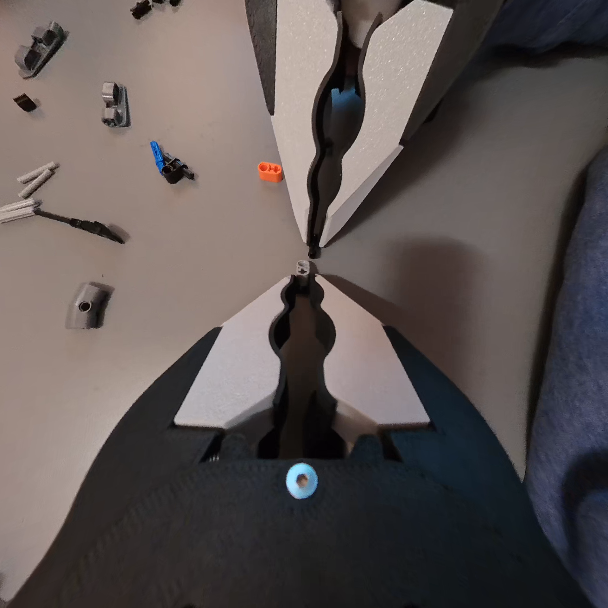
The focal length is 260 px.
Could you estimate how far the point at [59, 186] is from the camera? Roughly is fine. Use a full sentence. The point at [59, 186] appears at a camera distance of 17 centimeters.
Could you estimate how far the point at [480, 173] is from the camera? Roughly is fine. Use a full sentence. The point at [480, 173] appears at a camera distance of 17 centimeters.
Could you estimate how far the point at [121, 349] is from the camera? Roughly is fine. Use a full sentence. The point at [121, 349] appears at a camera distance of 15 centimeters.
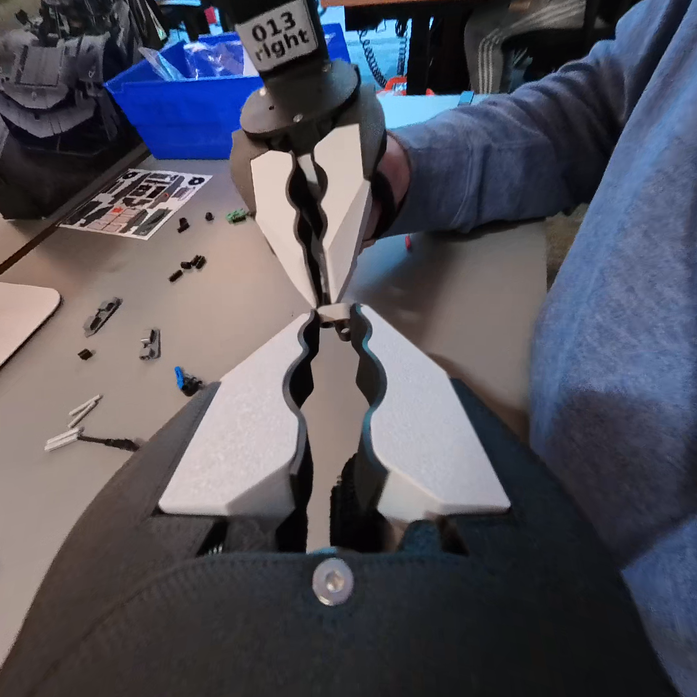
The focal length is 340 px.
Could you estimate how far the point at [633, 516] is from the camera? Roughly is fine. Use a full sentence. The point at [633, 516] appears at a camera distance of 14 centimeters.
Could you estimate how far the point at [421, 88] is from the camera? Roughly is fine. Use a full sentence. The point at [421, 88] appears at a camera distance of 144 centimeters.
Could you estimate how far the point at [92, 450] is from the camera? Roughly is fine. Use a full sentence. The point at [92, 450] appears at a camera distance of 24 centimeters.
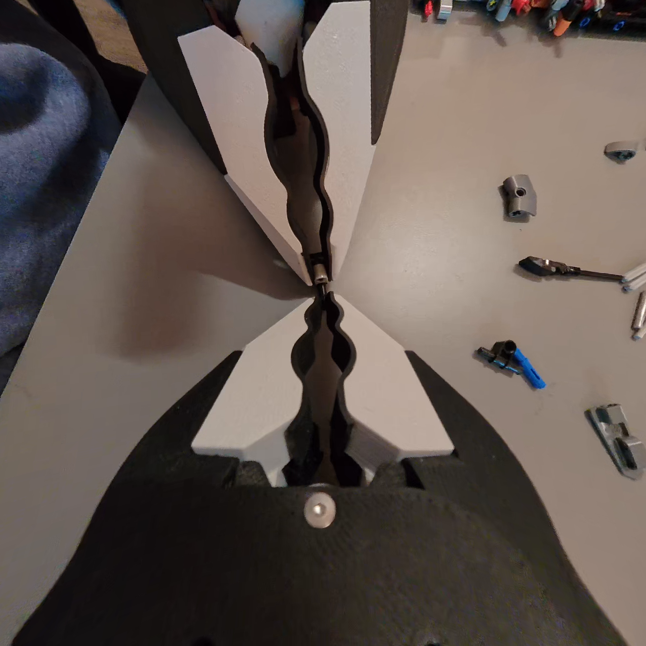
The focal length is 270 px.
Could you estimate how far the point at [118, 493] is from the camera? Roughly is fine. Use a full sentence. The point at [118, 493] appears at a camera distance of 6 centimeters.
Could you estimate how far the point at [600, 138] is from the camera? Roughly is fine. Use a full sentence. The point at [600, 138] appears at a camera distance of 18 centimeters.
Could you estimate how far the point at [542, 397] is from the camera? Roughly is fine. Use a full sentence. The point at [542, 397] appears at a camera distance of 15 centimeters.
